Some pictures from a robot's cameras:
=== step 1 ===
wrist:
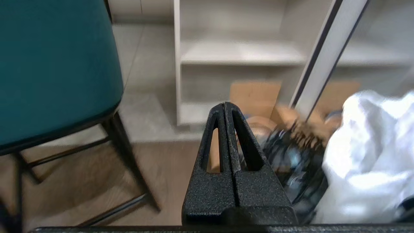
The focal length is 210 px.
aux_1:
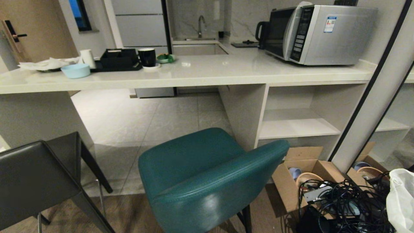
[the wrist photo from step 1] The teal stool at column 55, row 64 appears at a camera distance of 316 mm.
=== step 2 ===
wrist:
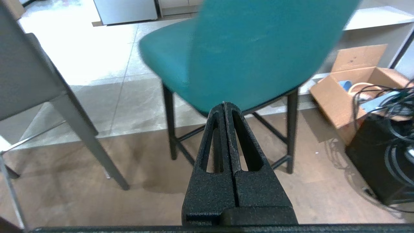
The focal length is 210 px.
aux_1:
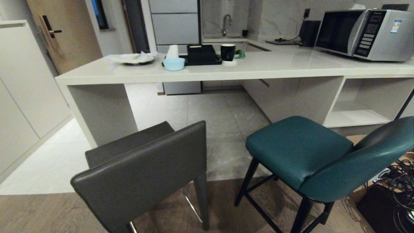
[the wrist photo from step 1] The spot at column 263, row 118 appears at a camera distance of 1103 mm.
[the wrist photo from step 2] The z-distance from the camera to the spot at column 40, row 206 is 904 mm.
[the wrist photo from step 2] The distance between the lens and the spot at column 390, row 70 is 1078 mm.
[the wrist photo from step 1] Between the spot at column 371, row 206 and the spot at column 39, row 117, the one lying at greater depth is the spot at column 371, row 206.
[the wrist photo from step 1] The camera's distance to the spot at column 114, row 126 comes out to 543 mm.
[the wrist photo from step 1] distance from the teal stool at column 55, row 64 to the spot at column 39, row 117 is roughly 109 mm
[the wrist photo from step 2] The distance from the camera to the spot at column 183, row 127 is 1181 mm.
